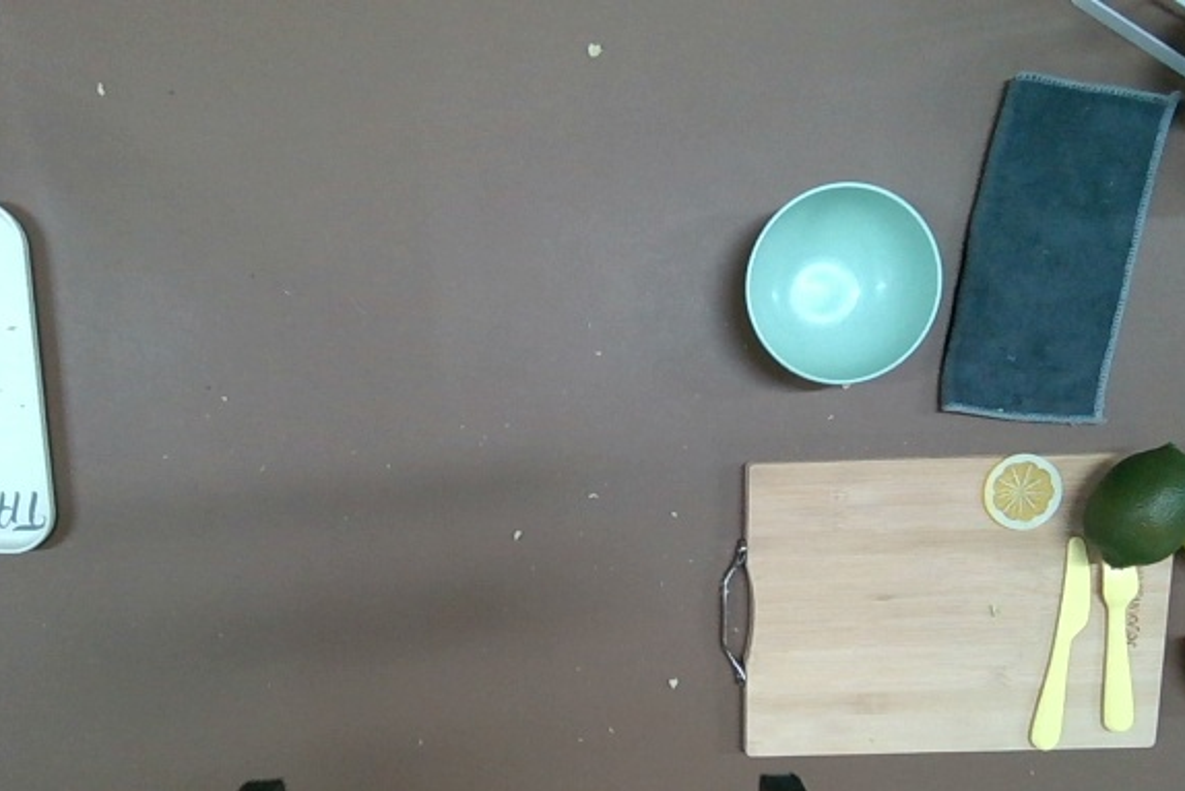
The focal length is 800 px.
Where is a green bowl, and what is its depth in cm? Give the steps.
Pixel: (843, 288)
Opposite edges: (772, 355), (915, 212)
Apparent span = sqrt((915 - 772)^2 + (355 - 212)^2) = 202 px
True span ≈ 13.3 cm
Distance = focal length * true span / apparent span = 800 * 13.3 / 202 = 52.7 cm
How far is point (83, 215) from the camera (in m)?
0.589
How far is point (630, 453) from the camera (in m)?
0.613
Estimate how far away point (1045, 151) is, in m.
0.568
